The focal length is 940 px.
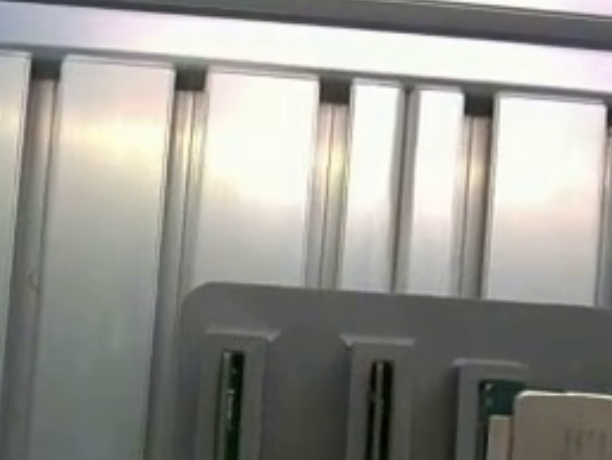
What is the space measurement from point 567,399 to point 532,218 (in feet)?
0.177

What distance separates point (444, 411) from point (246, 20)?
122mm

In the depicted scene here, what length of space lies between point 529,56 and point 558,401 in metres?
0.098

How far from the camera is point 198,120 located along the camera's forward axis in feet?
0.879

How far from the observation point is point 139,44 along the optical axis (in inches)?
10.54

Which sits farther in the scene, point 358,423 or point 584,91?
point 584,91

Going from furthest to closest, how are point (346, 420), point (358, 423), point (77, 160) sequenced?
1. point (77, 160)
2. point (346, 420)
3. point (358, 423)

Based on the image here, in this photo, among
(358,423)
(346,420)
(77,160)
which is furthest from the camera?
(77,160)

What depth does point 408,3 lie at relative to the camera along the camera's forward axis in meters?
0.270

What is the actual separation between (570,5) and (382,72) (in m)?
0.056

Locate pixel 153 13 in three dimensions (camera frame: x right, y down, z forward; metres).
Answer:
(-0.043, -0.060, 0.274)

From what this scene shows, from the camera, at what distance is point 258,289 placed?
0.820 ft

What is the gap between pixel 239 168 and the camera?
0.859ft

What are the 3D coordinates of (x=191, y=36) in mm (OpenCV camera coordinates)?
(-31, -52, 268)

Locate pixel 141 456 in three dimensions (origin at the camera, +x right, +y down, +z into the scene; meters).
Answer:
(-0.044, 0.061, 0.247)

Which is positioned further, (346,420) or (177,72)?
(177,72)

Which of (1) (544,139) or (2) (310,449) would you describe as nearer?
(2) (310,449)

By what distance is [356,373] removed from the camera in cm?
22.1

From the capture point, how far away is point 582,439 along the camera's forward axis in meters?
0.228

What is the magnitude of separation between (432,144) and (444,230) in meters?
0.024

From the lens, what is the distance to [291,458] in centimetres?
24.0

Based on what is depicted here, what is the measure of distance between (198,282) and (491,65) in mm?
101

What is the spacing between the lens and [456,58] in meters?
0.268
